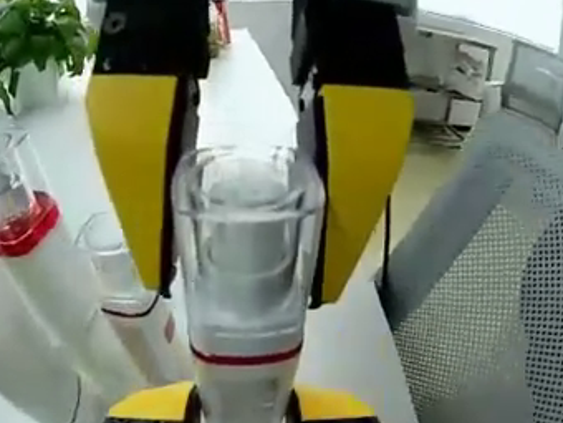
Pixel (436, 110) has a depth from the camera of 98.0 in.
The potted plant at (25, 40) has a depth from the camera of 21.8 in.
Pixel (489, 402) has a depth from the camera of 7.3 in.
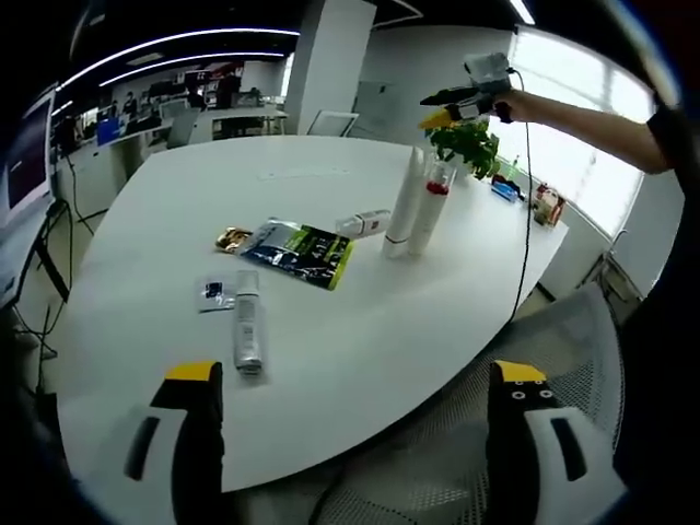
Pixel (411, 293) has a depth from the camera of 12.9 in.
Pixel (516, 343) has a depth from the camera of 10.8 in.
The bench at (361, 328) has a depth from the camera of 10.5 in.
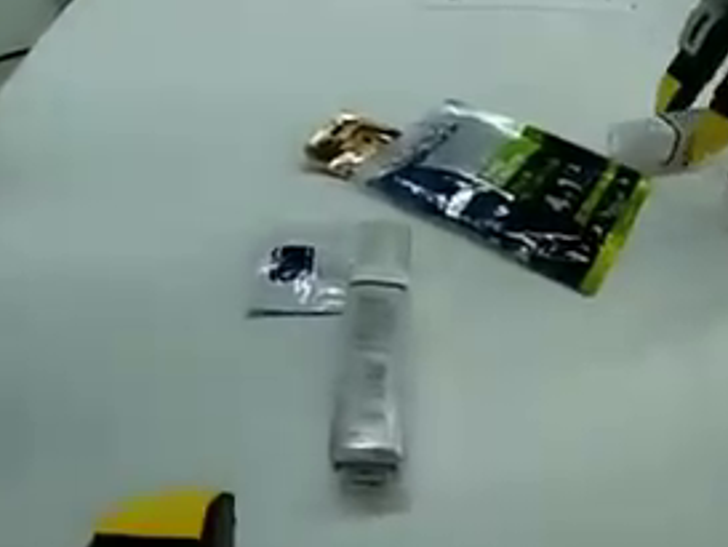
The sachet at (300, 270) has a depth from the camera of 11.7 in.
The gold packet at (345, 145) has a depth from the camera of 14.4 in.
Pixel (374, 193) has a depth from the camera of 13.3 in.
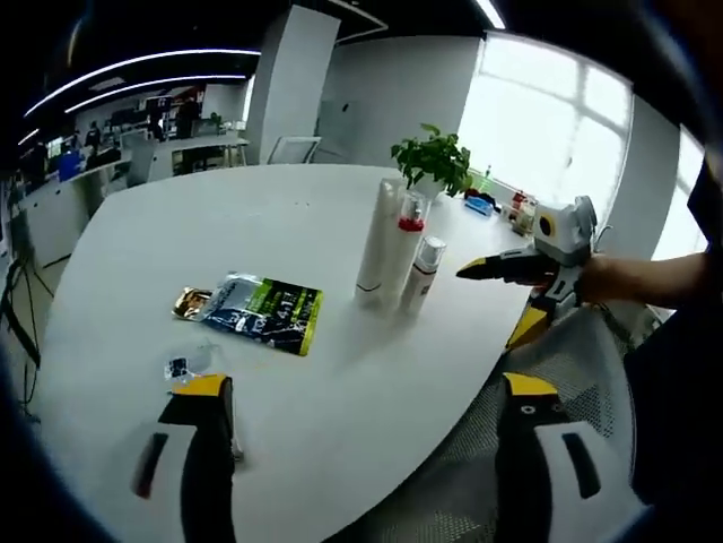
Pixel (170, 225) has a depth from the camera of 16.5 in.
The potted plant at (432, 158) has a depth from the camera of 35.1 in.
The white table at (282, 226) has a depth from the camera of 20.4 in.
